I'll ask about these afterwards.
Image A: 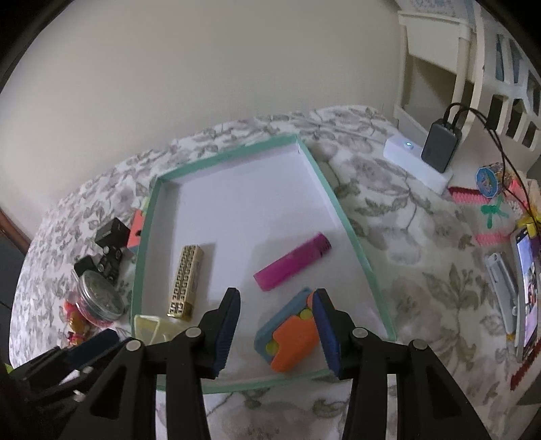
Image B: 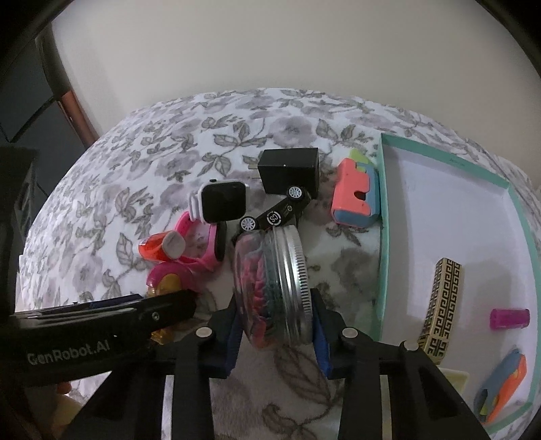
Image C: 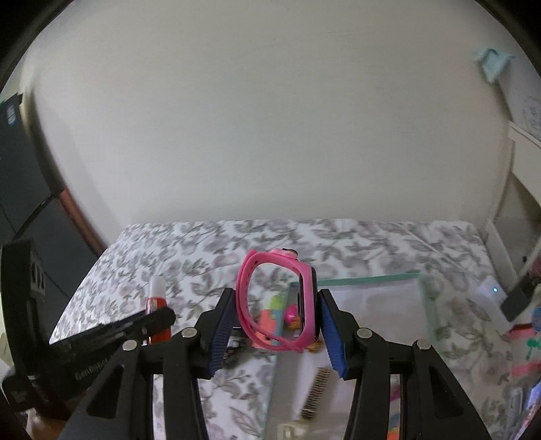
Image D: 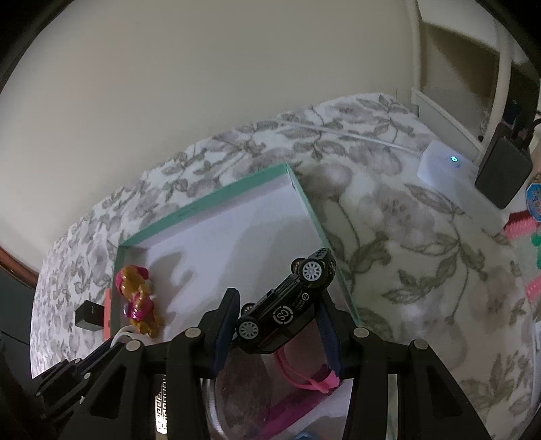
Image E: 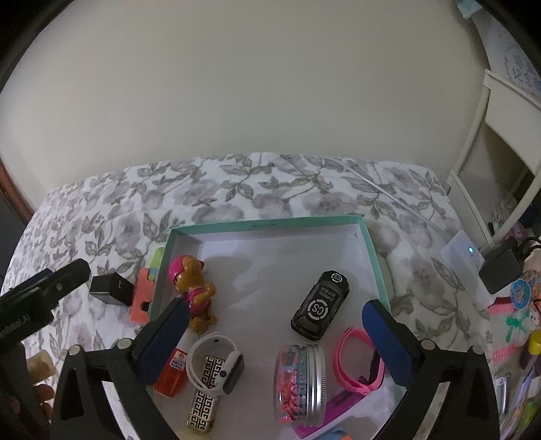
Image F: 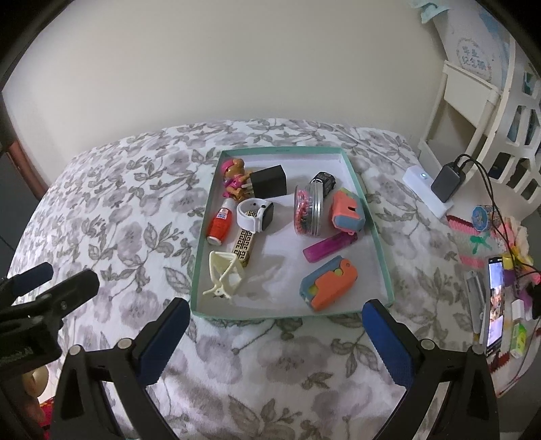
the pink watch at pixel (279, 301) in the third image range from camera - 35.1 centimeters
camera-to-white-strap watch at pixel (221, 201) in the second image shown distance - 16.0 centimeters
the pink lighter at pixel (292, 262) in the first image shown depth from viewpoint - 19.5 centimeters
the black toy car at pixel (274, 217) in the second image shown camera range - 15.1 centimeters
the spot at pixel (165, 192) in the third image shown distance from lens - 63.7 centimeters
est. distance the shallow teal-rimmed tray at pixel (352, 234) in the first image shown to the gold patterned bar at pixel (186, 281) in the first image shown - 16.9 centimeters
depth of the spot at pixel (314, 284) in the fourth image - 10.1 centimeters
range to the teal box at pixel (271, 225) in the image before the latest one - 24.1 centimeters
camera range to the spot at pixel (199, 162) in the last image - 39.2 centimeters
